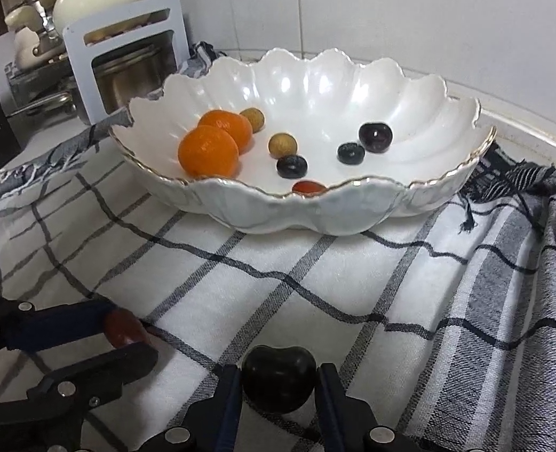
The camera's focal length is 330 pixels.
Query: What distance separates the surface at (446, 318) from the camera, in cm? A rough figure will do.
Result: ~14 cm.
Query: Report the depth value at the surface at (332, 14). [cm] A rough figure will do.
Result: ~32 cm.
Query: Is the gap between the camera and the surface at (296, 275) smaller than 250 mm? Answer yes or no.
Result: Yes.
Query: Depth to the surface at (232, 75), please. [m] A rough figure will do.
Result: ~0.33 m.
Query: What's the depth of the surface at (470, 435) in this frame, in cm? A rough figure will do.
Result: ~10 cm.
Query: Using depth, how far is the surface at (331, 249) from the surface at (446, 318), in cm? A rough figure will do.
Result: ~8 cm.
